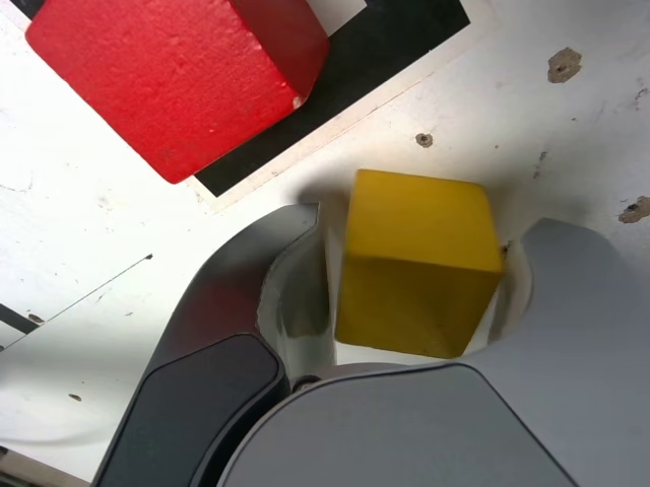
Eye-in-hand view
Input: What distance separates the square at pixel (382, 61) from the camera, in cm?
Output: Around 10.6 centimetres.
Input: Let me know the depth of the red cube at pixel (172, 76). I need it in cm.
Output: About 7.5 centimetres from the camera.
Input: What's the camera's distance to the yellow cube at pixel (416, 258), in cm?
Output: Approximately 9.8 centimetres.
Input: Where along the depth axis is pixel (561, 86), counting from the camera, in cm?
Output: Approximately 10.3 centimetres.
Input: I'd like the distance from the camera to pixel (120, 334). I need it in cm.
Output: It's 22.4 centimetres away.
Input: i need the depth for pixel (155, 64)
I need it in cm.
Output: The depth is 7.4 centimetres.
